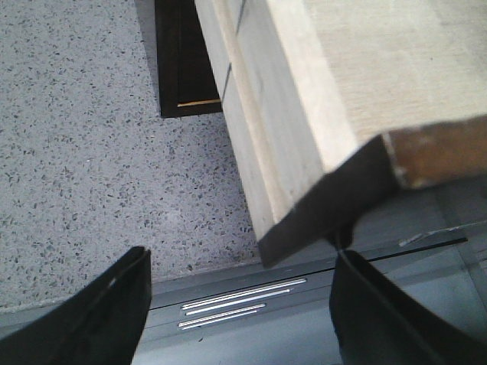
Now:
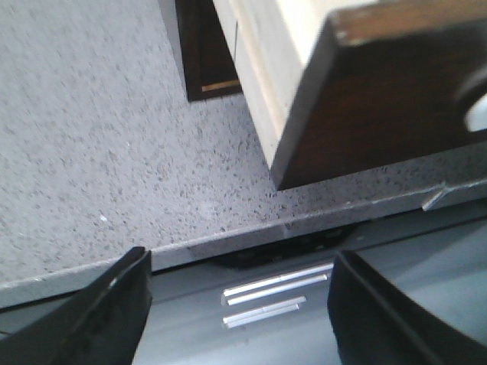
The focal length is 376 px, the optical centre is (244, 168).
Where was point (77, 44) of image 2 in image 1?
[36, 37]
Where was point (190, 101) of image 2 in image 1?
[163, 117]
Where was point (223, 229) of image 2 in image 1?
[190, 267]
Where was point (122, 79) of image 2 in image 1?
[86, 83]
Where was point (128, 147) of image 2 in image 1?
[88, 164]
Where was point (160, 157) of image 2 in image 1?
[124, 178]
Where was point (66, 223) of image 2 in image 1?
[7, 253]
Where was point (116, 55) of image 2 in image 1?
[82, 54]
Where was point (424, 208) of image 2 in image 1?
[401, 245]
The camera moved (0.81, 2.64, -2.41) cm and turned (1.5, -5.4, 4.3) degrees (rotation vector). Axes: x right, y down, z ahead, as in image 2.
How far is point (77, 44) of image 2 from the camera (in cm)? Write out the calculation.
In image 1: (36, 37)
Lens distortion: small
Corrected for the turn = (36, 37) rotated by (-1.5, 5.4, -4.3) degrees = (73, 67)
Parallax in y = 67 − 44 = 23 px
Pixels from centre = 67 − 168 = -101 px
Depth = (focal length × move down − pixels from centre × move ahead) / parallax = (376 × 2.64 − (-101) × (-2.41)) / 23 = (992.64 − 243.41) / 23 = 749.23 / 23 = 32.6 cm
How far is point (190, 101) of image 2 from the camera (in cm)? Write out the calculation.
In image 1: (163, 117)
Lens distortion: small
Corrected for the turn = (163, 117) rotated by (-1.5, 5.4, -4.3) degrees = (196, 132)
Parallax in y = 132 − 101 = 31 px
Pixels from centre = 132 − 168 = -36 px
Depth = (focal length × move down − pixels from centre × move ahead) / parallax = (376 × 2.64 − (-36) × (-2.41)) / 31 = (992.64 − 86.76) / 31 = 905.88 / 31 = 29.2 cm
